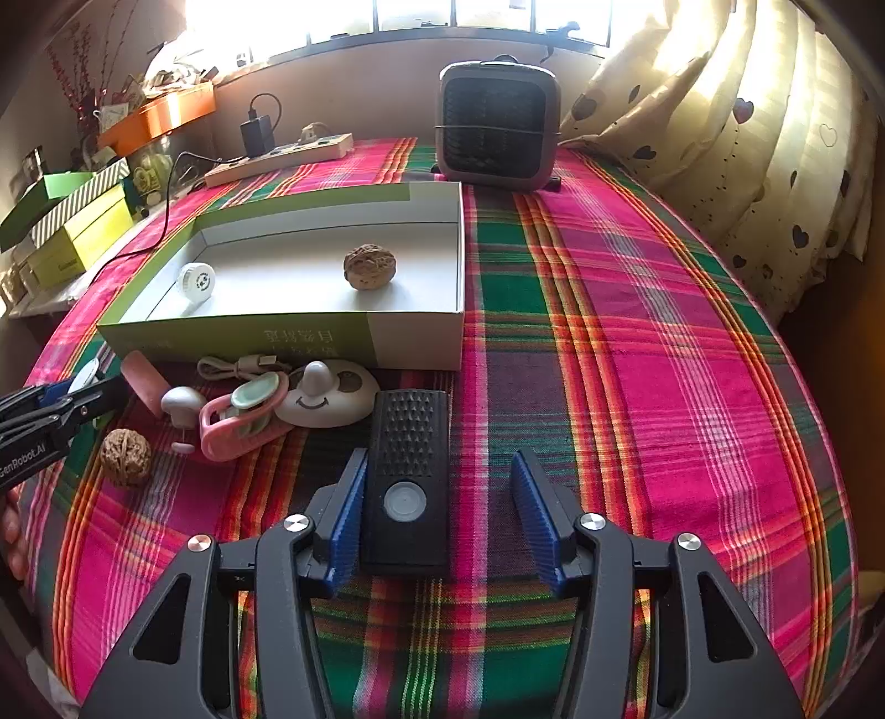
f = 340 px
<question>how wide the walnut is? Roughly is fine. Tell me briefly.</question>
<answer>About 30 mm.</answer>
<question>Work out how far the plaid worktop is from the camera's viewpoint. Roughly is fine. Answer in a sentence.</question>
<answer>The depth is 158 mm.</answer>
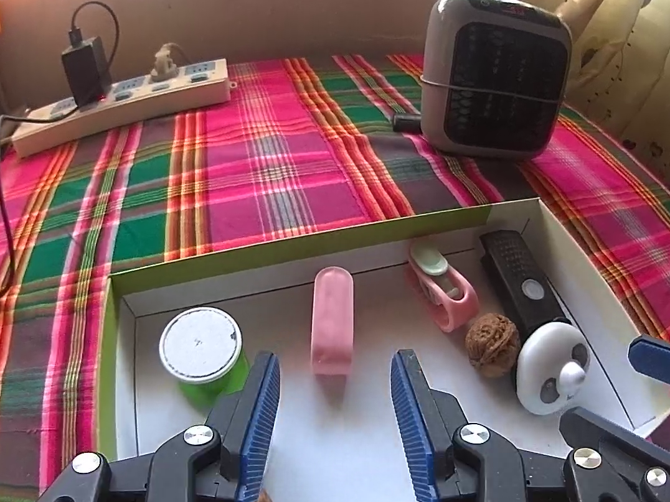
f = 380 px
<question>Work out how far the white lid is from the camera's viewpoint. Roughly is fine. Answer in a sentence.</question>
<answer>The depth is 138 mm.</answer>
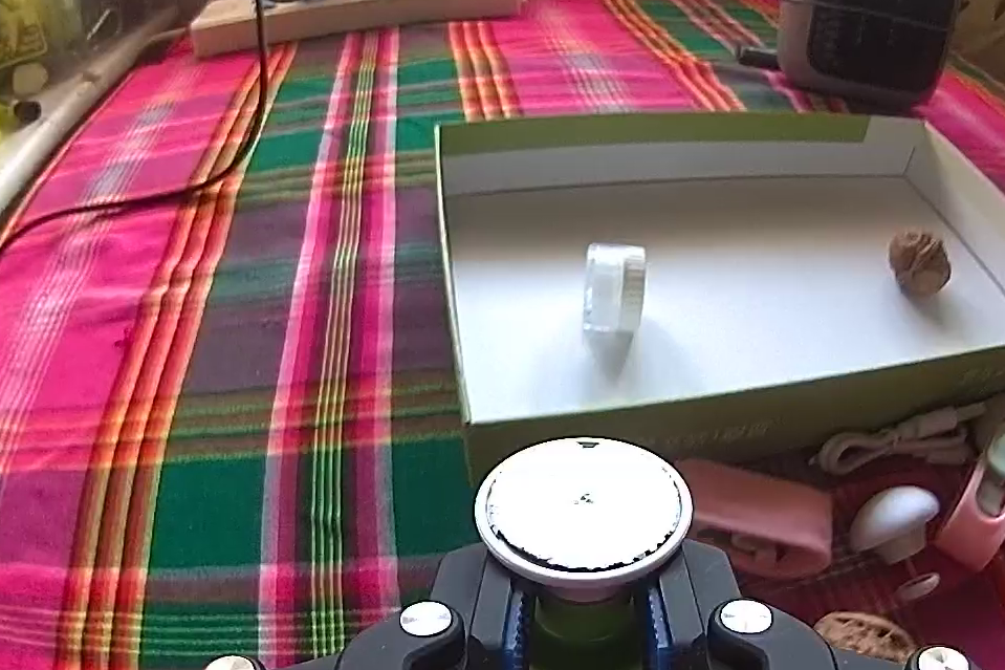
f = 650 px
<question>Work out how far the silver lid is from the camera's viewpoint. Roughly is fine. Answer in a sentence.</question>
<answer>The depth is 98 mm.</answer>
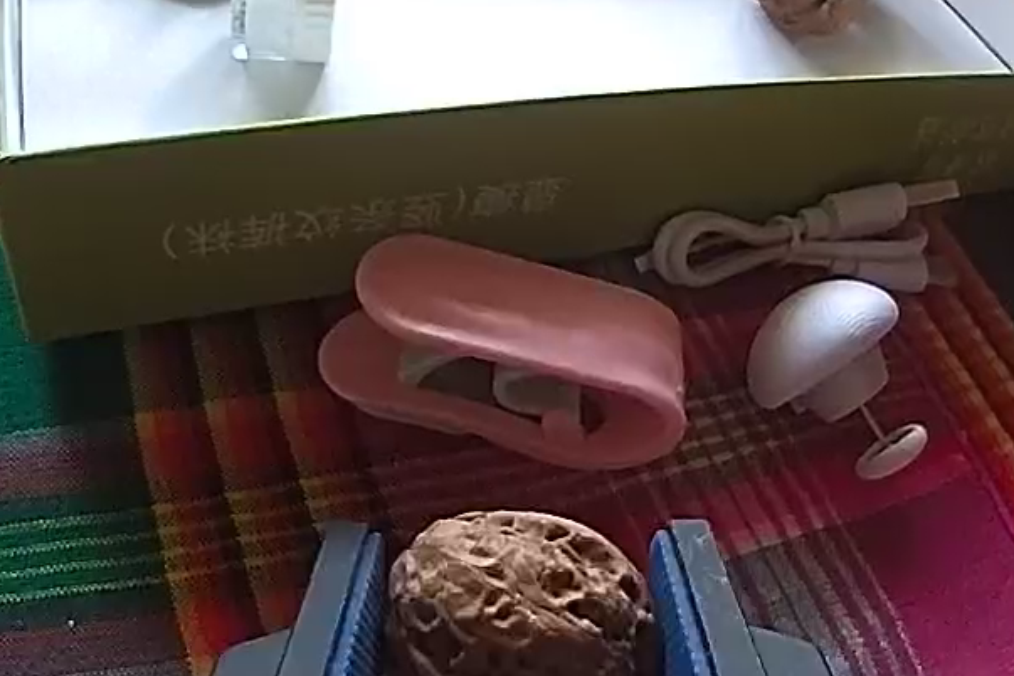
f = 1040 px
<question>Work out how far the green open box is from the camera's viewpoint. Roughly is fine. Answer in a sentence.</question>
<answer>The depth is 149 mm.</answer>
